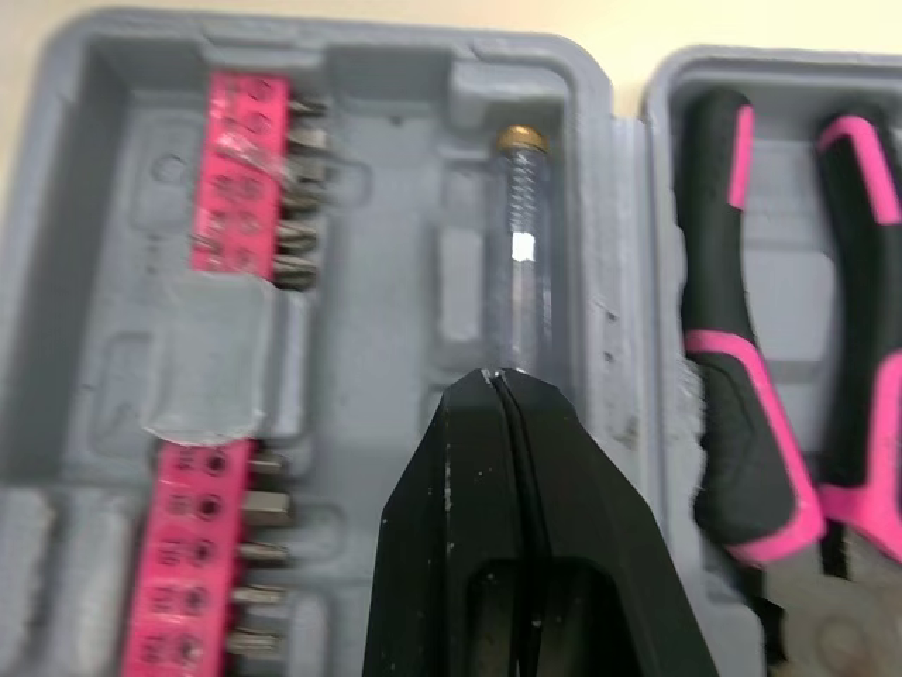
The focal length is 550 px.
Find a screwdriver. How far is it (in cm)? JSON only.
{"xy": [756, 501], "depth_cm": 10.0}
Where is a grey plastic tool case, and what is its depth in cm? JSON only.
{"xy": [420, 99], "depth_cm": 12.7}
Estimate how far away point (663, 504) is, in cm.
9.9
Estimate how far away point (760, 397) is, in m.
0.104
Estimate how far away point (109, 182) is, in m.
0.121
